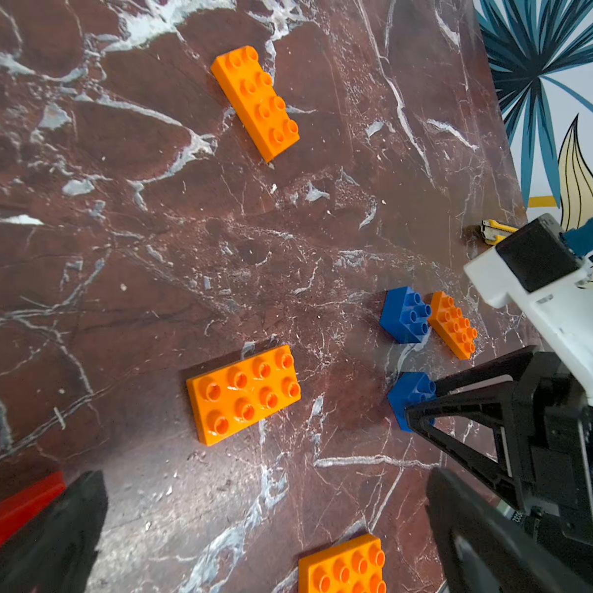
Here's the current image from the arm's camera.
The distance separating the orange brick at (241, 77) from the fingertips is 21.4 centimeters.
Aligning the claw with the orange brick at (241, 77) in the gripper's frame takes 1.4 centimeters to the left and 10.9 centimeters up.
